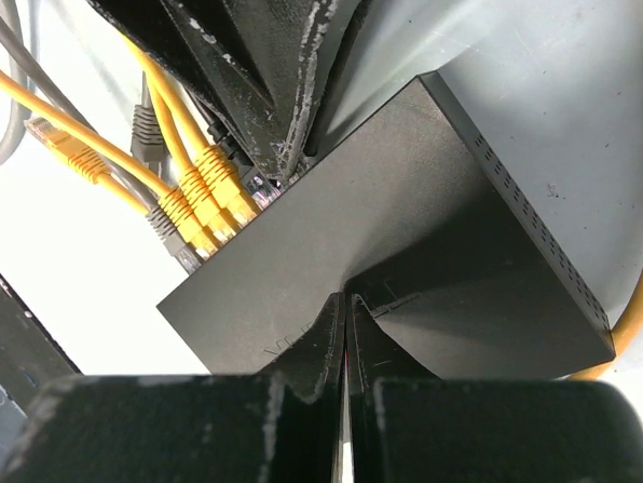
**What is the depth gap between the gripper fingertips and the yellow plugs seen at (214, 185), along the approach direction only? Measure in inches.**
About 1.9 in, forward only.

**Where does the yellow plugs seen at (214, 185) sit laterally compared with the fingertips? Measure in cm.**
Best guess: 5.4 cm to the left.

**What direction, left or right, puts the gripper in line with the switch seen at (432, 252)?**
For the switch seen at (432, 252), it's right.

